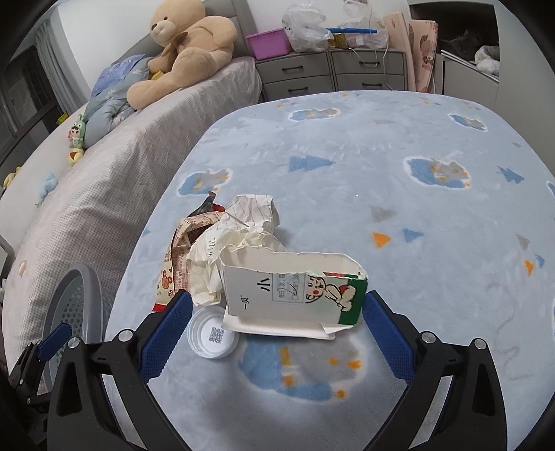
Question: By what amount is the spot at pixel 349,211 deeper than the torn carton located at 295,291? Reply in plain English.
Answer: Around 69 millimeters, I think.

Question: What distance is the spot at pixel 459,201 from the camera at? Reply in plain English.
Answer: It's roughly 152 millimeters from the lens.

Question: Tell me how much more distant the spot at pixel 318,79 is than the spot at pixel 141,259. Reply in plain English.
Answer: by 834 millimeters

Question: distance from camera to the spot at pixel 144,246? Reply in plain English.
Answer: It's about 226 millimeters away.

Question: I want to know how far the spot at pixel 147,133 is from the camera. Reply in plain English.
Answer: It's roughly 464 millimeters from the lens.

Question: Give me the depth of the spot at pixel 108,235. Reply in plain English.
Answer: Depth: 369 millimeters.

